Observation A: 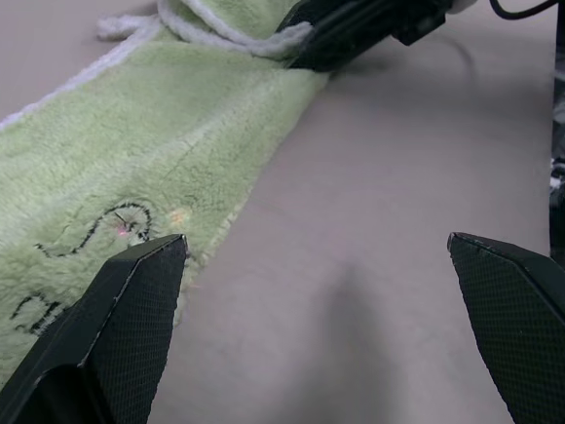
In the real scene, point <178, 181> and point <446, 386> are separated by 12 cm, point to point.
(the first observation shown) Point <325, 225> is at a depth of 16 cm.
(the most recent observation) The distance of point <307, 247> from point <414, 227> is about 5 cm.
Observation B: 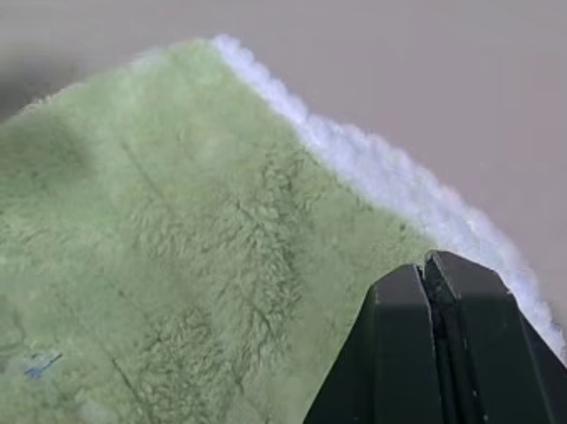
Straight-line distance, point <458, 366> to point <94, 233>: 9 cm.
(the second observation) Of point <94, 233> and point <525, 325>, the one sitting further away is point <94, 233>.
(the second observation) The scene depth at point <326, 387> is 7 cm.
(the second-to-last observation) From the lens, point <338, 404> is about 12 cm away.
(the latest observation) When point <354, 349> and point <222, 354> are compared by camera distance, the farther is point <222, 354>.
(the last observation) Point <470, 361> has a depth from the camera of 6 cm.
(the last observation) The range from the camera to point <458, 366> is 7 cm.
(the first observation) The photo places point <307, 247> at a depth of 15 cm.
